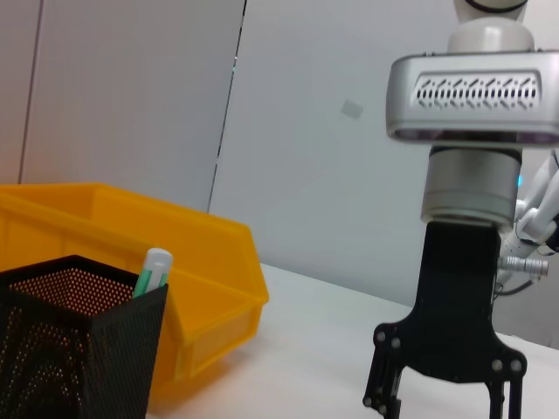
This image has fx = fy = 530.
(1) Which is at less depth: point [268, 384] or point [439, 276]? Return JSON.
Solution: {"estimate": "point [439, 276]"}
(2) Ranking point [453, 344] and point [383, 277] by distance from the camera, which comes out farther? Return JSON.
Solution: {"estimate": "point [383, 277]"}
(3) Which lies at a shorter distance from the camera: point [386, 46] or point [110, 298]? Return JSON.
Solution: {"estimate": "point [110, 298]"}
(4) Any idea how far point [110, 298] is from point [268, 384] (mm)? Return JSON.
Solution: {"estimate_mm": 180}
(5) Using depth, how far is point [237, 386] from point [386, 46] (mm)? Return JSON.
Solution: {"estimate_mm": 535}
